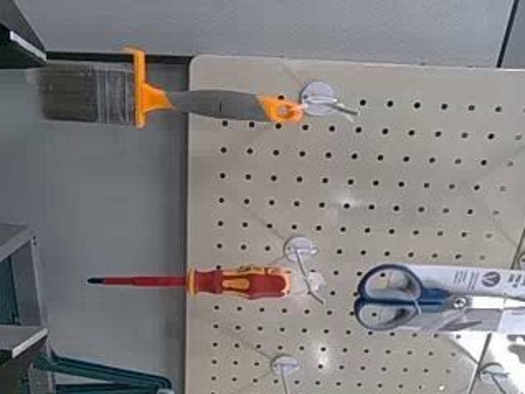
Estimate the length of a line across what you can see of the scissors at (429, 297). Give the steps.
True size ≈ 15.2 cm
Opposite edges: (359, 297), (515, 297)
Size in the image = 515 − 359 = 156 px
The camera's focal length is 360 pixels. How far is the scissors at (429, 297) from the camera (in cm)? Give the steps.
Distance from the camera = focal length × true size / size in the image = 360 × 15.2 / 156 = 35.1 cm
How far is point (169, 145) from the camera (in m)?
0.426
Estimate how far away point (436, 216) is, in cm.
41.6
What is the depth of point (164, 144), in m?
0.425
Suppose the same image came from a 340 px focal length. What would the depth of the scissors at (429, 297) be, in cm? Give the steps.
Distance from the camera = focal length × true size / size in the image = 340 × 15.2 / 156 = 33.1 cm
